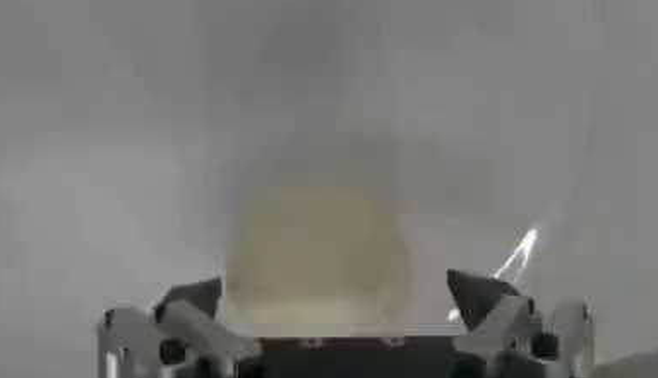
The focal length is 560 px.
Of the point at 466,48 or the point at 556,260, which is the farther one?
the point at 556,260

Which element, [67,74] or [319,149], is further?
[319,149]

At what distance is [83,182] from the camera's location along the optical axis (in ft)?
0.72

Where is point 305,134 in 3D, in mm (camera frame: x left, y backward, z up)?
(10, -246, 24)

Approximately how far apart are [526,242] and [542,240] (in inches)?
0.41

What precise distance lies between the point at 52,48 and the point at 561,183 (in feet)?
0.80

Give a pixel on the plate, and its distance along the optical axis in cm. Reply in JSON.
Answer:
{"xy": [187, 88], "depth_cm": 22.8}

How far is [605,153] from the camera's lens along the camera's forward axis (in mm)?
301

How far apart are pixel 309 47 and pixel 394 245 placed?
99 mm

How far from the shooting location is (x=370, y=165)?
257 millimetres

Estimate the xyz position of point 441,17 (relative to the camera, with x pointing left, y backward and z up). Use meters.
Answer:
(-0.051, -0.254, 0.079)

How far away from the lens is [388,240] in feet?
0.86

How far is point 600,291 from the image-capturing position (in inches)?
12.38

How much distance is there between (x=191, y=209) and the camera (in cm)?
23.5

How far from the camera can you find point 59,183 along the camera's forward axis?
217 mm

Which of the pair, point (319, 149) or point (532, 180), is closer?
point (319, 149)

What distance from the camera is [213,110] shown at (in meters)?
0.23
